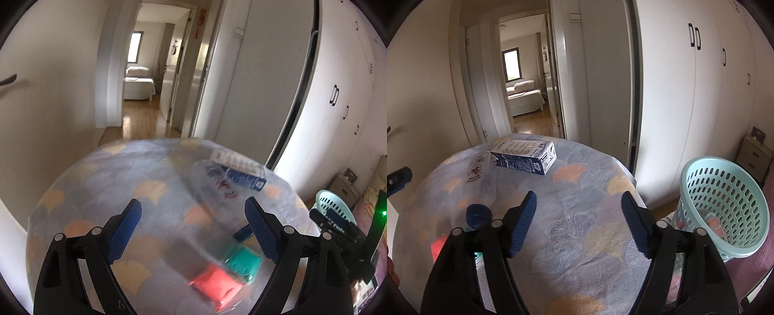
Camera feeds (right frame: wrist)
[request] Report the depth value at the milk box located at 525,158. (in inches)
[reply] 9.5 in
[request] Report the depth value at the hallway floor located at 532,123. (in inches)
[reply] 111.5 in
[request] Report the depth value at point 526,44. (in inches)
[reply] 136.6 in
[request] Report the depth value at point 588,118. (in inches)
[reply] 42.4 in
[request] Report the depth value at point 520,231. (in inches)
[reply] 3.0 in
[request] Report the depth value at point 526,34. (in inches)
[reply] 124.3 in
